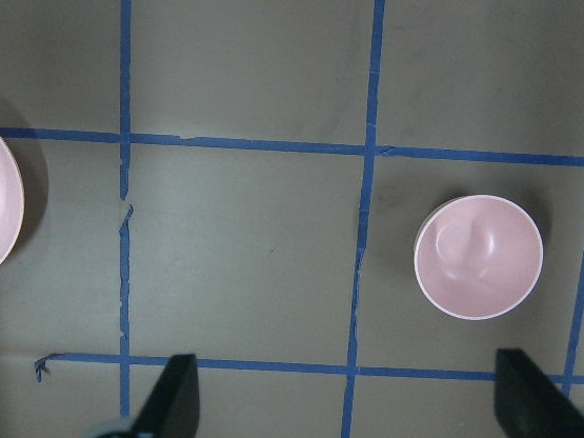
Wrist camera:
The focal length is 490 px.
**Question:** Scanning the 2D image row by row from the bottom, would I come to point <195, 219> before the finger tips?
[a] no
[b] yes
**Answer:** [a]

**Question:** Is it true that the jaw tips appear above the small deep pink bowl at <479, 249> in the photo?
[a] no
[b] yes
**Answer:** [a]

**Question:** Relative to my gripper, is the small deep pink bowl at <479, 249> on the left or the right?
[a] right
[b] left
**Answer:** [a]

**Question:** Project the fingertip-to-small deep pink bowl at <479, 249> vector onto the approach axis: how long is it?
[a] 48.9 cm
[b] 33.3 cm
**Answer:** [b]

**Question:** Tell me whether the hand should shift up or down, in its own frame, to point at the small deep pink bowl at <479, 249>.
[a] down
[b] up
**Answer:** [a]

